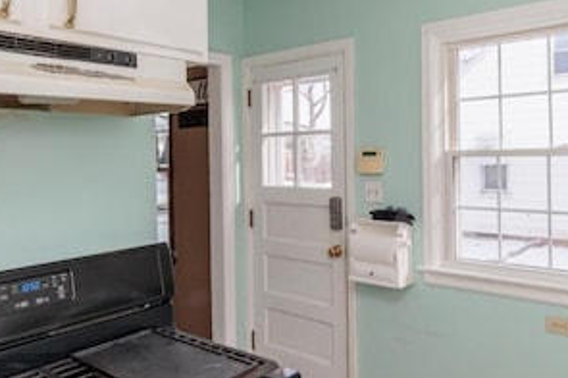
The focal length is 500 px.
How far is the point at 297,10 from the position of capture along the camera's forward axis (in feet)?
9.87

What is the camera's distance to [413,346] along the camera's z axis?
255 centimetres

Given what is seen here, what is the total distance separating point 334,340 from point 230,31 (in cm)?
201

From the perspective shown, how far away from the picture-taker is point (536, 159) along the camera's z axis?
80.6 inches

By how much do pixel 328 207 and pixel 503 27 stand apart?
139 cm

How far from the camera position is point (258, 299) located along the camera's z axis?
11.1 ft

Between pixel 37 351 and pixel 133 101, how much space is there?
0.73m

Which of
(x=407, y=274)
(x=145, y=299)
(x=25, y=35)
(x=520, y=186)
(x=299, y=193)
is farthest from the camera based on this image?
(x=299, y=193)

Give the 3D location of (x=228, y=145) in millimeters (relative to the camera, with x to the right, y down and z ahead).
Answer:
(-305, -280, 3344)

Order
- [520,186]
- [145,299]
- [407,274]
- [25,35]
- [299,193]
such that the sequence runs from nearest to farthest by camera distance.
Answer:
[25,35], [145,299], [520,186], [407,274], [299,193]

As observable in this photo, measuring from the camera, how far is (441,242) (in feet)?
7.91

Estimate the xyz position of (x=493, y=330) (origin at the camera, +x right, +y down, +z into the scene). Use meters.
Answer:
(0.97, 0.66, 2.19)

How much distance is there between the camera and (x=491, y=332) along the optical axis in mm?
2199

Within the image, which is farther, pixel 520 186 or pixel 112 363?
pixel 520 186

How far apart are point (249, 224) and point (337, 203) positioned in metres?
0.75

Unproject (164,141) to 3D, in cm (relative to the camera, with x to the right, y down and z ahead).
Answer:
(-80, -36, 399)

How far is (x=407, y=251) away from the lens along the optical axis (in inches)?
97.6

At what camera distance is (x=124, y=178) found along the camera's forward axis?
182 centimetres

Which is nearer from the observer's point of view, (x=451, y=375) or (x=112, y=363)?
(x=112, y=363)

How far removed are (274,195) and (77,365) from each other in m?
1.82

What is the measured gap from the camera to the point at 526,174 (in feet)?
6.85

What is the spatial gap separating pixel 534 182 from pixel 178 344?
60.9 inches

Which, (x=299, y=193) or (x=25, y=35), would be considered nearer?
(x=25, y=35)
